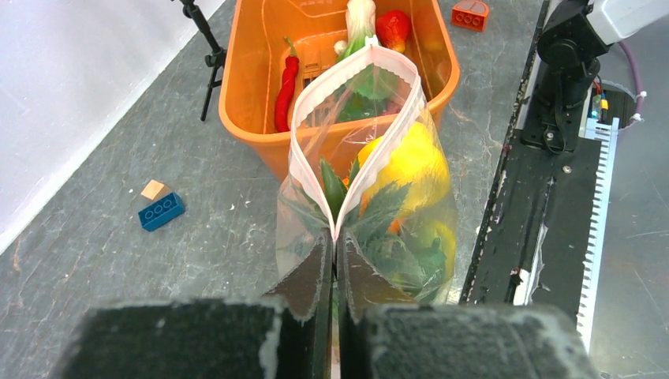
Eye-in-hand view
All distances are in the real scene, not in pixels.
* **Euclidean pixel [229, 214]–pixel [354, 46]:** 12.7 inches
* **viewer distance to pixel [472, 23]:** 24.4 inches
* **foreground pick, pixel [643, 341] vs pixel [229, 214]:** pixel [643, 341]
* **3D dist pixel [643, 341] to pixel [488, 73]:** 16.6 inches
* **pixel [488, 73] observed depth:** 22.4 inches
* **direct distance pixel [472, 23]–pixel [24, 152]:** 32.5 inches
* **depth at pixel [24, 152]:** 22.9 inches
